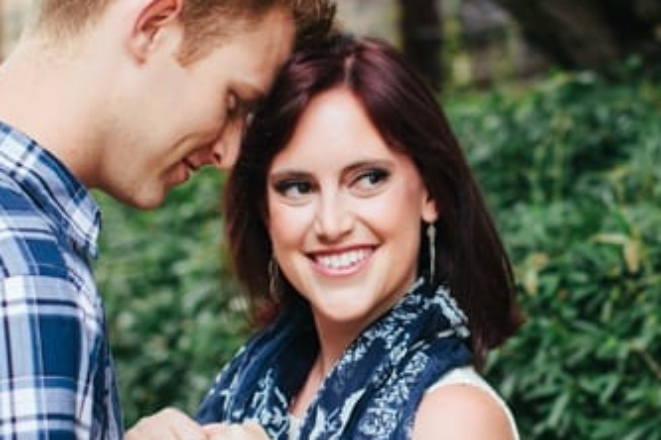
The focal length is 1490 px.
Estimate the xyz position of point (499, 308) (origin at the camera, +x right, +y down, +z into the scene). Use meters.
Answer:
(0.26, 0.14, 2.29)

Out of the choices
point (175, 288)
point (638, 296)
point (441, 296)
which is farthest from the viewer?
point (175, 288)

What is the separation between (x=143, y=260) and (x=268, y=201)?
9.08 ft

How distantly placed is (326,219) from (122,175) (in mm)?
325

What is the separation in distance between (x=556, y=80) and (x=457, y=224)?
248 cm

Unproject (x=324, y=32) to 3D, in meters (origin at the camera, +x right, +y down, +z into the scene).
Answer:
(-0.01, -0.26, 2.10)

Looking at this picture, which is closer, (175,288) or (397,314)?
(397,314)

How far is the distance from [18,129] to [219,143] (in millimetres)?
286

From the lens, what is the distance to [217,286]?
4251 millimetres

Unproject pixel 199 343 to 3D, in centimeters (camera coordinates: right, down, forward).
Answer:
(-36, 34, 412)

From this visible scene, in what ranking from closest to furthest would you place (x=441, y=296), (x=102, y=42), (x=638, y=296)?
(x=102, y=42)
(x=441, y=296)
(x=638, y=296)

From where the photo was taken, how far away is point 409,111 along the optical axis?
212 centimetres

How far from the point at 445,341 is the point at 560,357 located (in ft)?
4.10

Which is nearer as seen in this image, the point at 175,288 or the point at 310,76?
the point at 310,76

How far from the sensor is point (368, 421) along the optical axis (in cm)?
201

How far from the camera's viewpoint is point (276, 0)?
1.96 meters

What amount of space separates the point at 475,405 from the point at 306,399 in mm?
369

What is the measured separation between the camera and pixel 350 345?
2.16m

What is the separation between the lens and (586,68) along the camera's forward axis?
15.4ft

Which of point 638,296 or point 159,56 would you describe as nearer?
point 159,56

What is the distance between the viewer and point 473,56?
28.4ft

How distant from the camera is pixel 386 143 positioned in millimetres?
2111

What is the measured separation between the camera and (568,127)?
4276 mm
